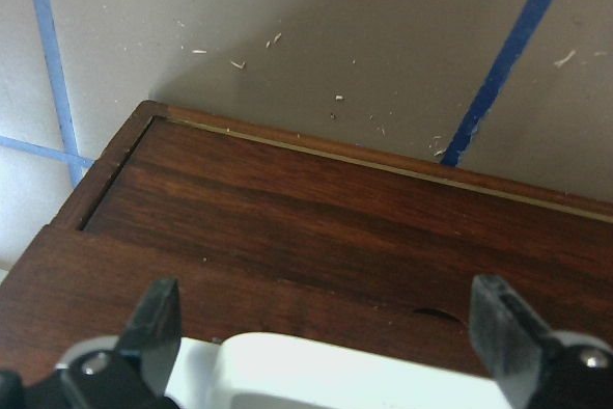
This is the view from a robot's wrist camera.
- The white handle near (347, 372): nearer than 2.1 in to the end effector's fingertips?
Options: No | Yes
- Yes
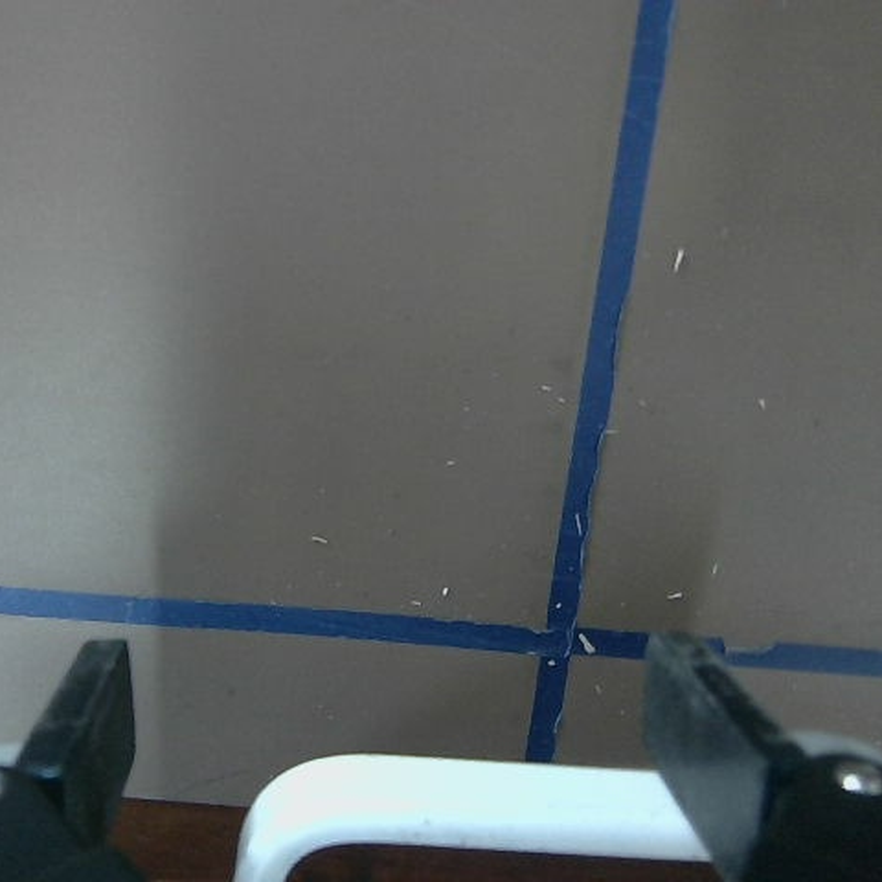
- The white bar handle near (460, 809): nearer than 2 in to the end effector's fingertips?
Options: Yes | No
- Yes
